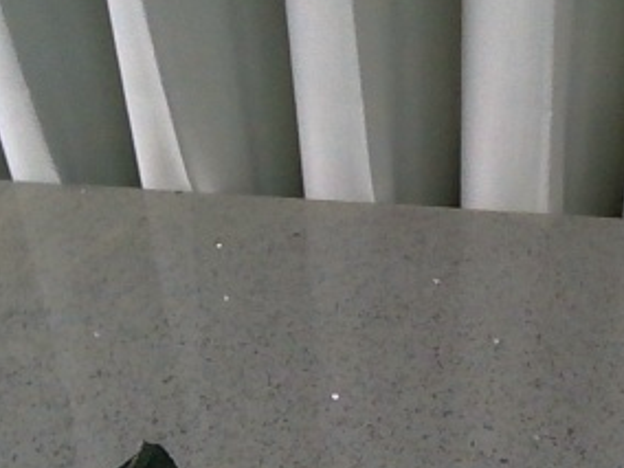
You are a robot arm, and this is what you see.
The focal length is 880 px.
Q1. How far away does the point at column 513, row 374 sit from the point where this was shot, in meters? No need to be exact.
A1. 0.50 meters

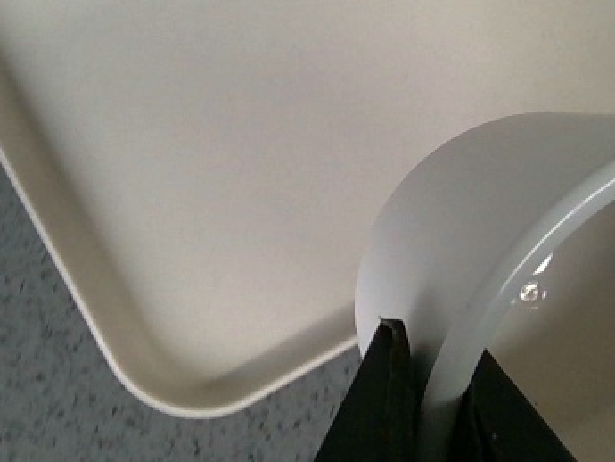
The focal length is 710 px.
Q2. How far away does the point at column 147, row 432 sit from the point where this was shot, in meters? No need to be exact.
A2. 0.25 meters

